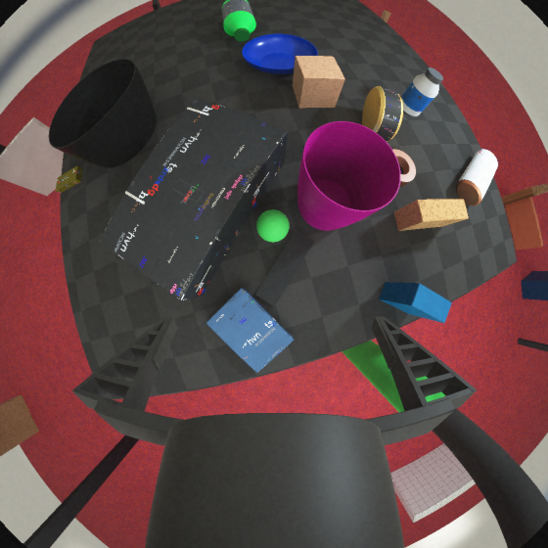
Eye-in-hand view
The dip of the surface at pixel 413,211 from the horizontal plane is 90°.
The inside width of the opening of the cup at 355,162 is 8.9cm.
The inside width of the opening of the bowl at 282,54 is 13.1cm.
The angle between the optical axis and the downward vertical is 1°.
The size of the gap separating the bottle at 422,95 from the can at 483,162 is 13.0cm.
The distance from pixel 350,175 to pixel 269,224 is 12.3cm.
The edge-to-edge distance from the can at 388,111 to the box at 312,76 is 4.5cm.
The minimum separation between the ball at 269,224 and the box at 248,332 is 6.5cm.
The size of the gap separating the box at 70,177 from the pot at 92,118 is 3.1cm.
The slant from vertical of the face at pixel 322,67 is 90°.
